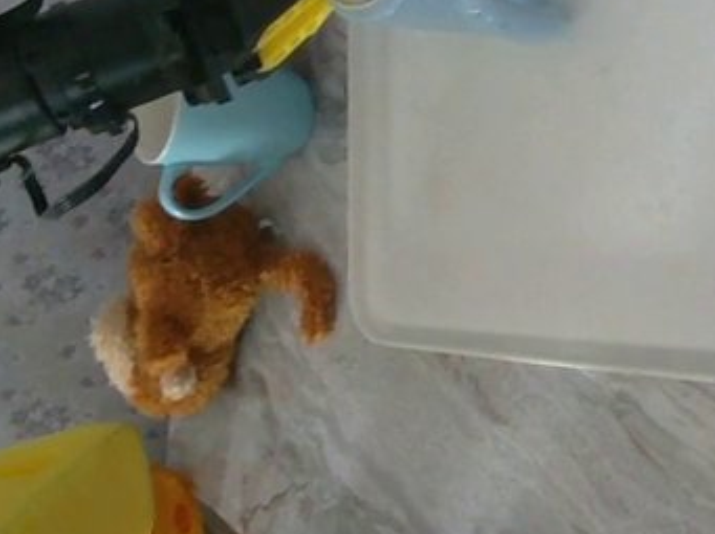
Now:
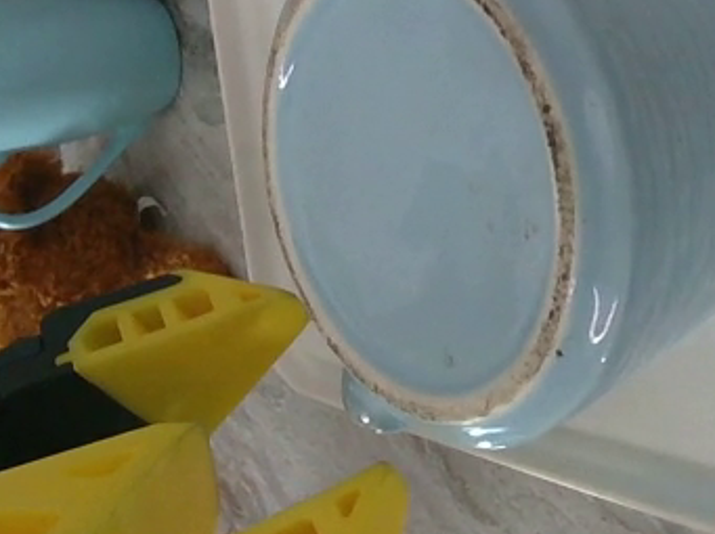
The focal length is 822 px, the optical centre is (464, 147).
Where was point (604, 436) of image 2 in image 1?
[583, 340]
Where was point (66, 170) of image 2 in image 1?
[211, 194]
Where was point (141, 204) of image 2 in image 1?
[261, 224]
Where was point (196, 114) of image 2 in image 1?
[319, 157]
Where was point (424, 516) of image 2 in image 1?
[455, 430]
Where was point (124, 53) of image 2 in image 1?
[280, 108]
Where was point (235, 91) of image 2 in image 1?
[357, 136]
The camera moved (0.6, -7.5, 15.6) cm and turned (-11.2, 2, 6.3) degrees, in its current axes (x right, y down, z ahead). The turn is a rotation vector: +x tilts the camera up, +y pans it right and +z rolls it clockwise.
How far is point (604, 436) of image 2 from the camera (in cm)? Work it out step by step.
Same point in image 1: (583, 340)
Lens distortion: small
Corrected for the turn = (583, 340) rotated by (11.2, -2, -6.3) degrees = (562, 164)
Parallax in y = 164 - 436 = -272 px
Pixels from centre = 164 - 147 = 17 px
Depth = (focal length * move down - pixels from centre * move ahead) / parallax = (822 * (-7.5) - 17 * 15.6) / (-272) = (-6165 - 265.2) / (-272) = -6430.2 / (-272) = 23.6 cm
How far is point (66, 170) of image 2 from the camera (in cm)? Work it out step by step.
Same point in image 1: (211, 194)
Lens distortion: small
Corrected for the turn = (211, 194) rotated by (11.2, -2, -6.3) degrees = (176, 62)
Parallax in x = 176 - 66 = 110 px
Pixels from centre = 176 - 464 = -288 px
Depth = (focal length * move right - pixels from centre * move ahead) / parallax = (822 * 0.6 - (-288) * 15.6) / 110 = (493.2 - (-4492.8)) / 110 = 4986 / 110 = 45.3 cm
